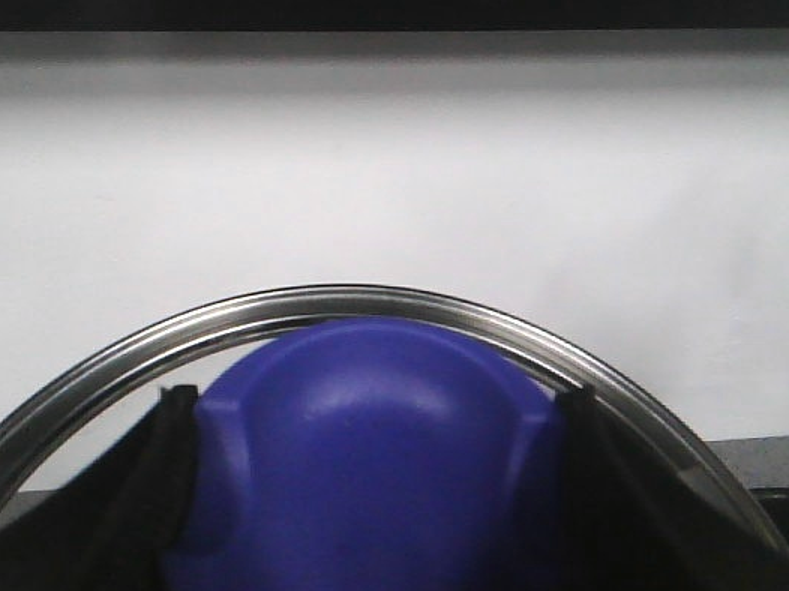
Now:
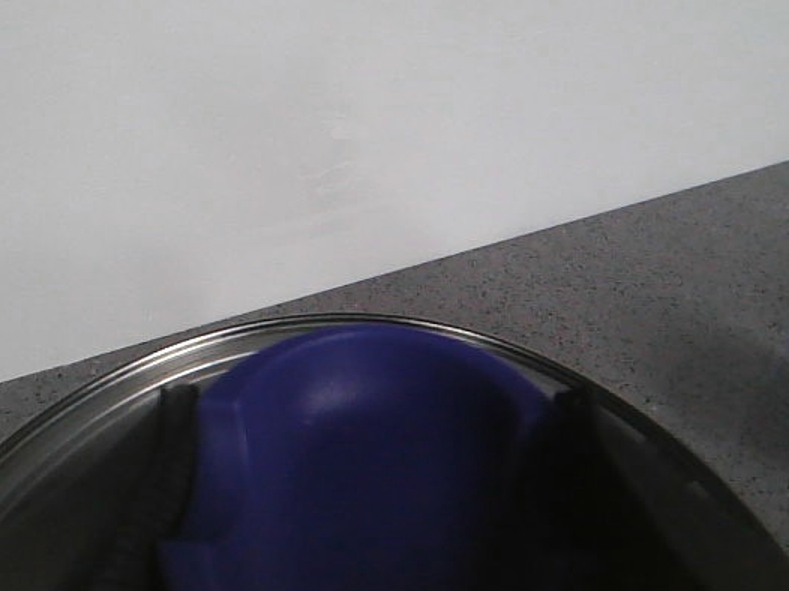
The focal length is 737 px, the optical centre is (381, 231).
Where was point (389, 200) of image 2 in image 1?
[776, 384]
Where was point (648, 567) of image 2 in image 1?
on the gripper
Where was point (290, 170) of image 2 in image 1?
[702, 347]
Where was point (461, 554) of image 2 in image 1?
moved
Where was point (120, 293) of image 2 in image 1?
hidden
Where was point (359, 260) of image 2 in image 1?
[738, 430]
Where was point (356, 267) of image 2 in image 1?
[734, 435]
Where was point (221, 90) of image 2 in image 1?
[667, 283]
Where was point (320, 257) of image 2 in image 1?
[706, 420]
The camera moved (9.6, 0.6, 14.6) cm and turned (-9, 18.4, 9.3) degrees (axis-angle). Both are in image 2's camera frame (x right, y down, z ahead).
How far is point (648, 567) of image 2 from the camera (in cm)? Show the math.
Same point in image 1: it moves with the camera, so can't triangulate
Depth by eye ≈ 8.3 cm
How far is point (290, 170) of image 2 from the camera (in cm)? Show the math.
Same point in image 1: (702, 347)
Lens distortion: small
Without the rotation = (702, 347) rotated by (9, -18.4, -9.3) degrees = (450, 195)
Disparity in x = 450 - 290 = 160 px
Pixels from centre = 450 - 381 = 69 px
Depth = (focal length · move right - pixels from centre · move ahead) / disparity = (737 · 9.6 - 69 · 14.6) / 160 = (7075.2 - 1007.4) / 160 = 6067.8 / 160 = 37.9 cm
